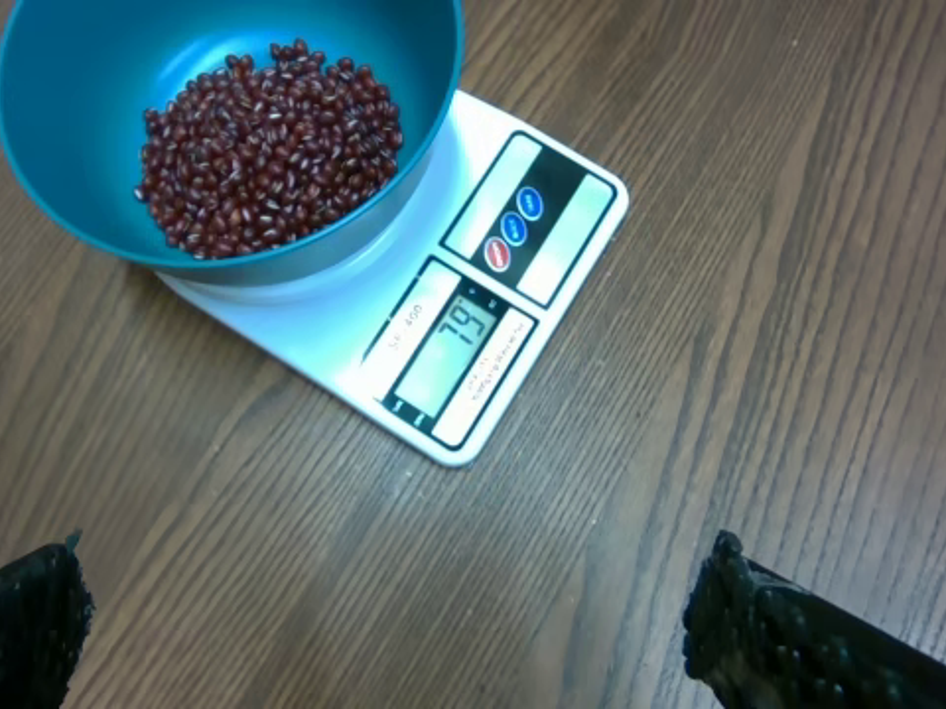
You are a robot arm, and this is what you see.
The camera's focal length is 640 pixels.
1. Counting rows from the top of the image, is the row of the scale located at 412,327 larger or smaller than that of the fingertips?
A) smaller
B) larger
A)
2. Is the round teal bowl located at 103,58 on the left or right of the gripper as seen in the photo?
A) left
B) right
A)
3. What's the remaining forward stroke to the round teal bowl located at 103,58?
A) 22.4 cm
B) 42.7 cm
A)
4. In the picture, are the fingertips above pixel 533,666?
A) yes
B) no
A)
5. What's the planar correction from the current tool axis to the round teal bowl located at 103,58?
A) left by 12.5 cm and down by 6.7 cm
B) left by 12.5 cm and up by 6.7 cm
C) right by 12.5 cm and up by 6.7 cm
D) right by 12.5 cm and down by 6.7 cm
B)
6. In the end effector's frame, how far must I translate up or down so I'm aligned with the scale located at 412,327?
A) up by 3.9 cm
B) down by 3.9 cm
B)
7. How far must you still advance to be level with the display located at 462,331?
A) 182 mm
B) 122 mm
A)
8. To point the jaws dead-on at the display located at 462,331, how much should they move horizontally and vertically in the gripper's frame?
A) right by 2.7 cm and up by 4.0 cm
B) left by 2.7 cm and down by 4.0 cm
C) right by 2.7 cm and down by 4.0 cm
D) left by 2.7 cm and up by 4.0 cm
C)
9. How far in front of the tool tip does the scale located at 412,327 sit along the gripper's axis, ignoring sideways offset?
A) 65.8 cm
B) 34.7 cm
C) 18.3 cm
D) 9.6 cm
C)
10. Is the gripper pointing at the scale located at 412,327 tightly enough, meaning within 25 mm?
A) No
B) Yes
A)
